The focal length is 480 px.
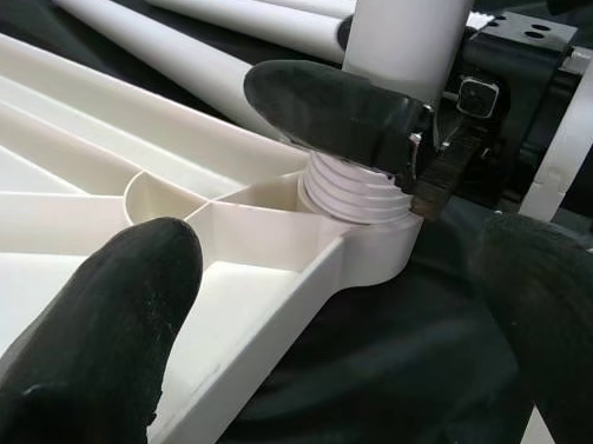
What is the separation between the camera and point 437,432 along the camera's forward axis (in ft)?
0.52

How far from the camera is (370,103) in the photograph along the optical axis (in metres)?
0.13

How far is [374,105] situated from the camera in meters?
0.13

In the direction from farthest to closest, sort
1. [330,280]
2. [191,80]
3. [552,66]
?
[191,80]
[330,280]
[552,66]

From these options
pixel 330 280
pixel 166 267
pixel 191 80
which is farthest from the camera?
pixel 191 80

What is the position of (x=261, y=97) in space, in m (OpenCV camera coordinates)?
(-0.011, -0.041, 0.154)

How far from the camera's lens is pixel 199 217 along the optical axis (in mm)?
168

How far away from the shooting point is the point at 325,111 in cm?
14.0

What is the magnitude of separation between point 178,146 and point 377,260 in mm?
112

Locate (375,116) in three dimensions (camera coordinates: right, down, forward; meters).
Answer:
(0.022, -0.029, 0.130)

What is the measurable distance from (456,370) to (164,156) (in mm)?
161

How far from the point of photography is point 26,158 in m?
0.24

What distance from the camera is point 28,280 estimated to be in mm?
181

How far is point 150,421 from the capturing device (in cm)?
7.5

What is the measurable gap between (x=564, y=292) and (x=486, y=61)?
3.63 inches

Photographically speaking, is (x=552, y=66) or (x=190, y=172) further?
(x=190, y=172)

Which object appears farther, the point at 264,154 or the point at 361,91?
the point at 264,154

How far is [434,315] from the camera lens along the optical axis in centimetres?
18.7

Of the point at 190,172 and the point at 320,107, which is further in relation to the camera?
the point at 190,172

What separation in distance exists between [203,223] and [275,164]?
0.161 feet

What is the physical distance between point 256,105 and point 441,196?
0.224ft

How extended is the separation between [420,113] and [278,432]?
4.15 inches

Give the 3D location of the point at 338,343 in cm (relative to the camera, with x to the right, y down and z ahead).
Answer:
(1.6, 4.4, 17.6)
